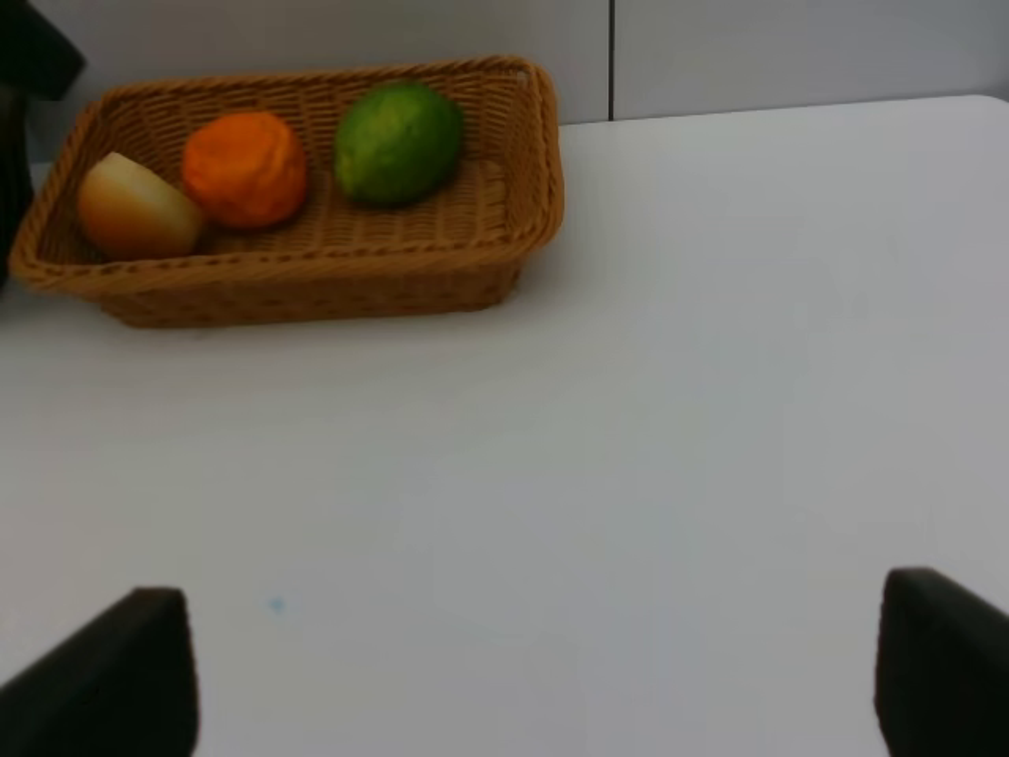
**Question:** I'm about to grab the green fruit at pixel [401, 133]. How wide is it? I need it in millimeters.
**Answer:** 79 mm

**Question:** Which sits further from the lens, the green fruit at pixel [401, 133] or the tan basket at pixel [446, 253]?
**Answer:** the green fruit

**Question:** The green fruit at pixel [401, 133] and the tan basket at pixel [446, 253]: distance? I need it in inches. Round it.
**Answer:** 5 in

